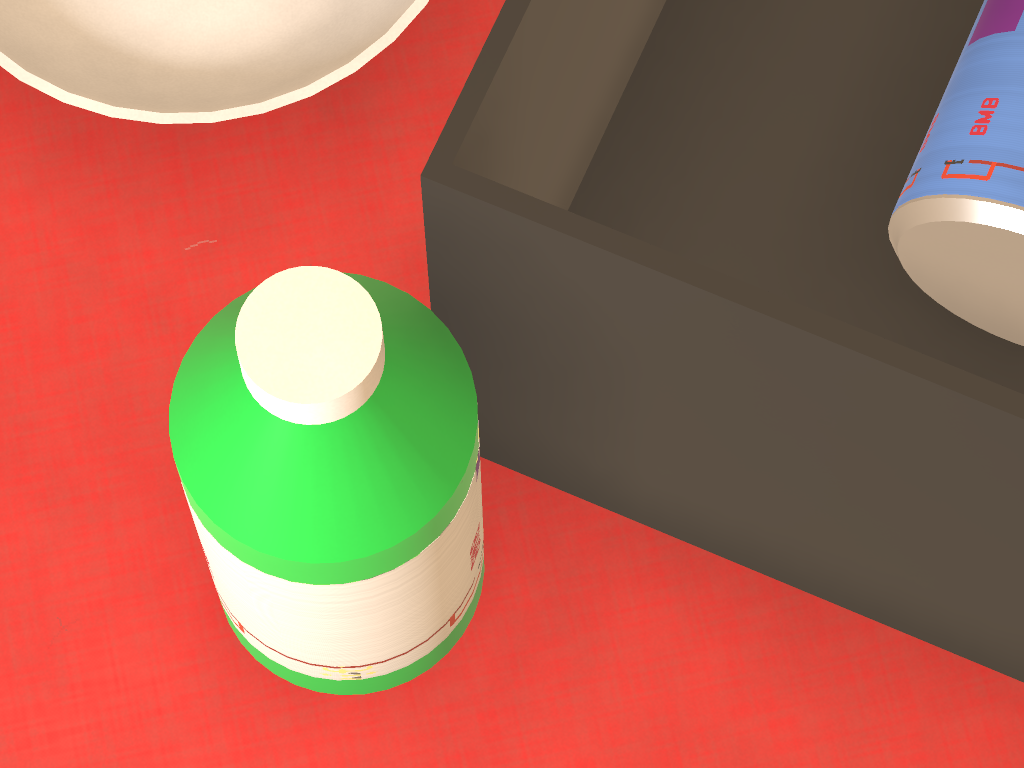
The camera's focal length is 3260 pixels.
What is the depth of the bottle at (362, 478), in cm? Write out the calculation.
True span ≈ 6.7 cm
Opposite edges: (183, 486), (480, 473)
Span in the image = √((480 − 183)² + (486 − 473)²) = 297 px
Depth = focal length × true span ÷ span in the image = 3260 × 6.7 ÷ 297 = 73.5 cm
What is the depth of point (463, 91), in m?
0.674
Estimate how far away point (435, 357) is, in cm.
70.1
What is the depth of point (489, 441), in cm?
81.1
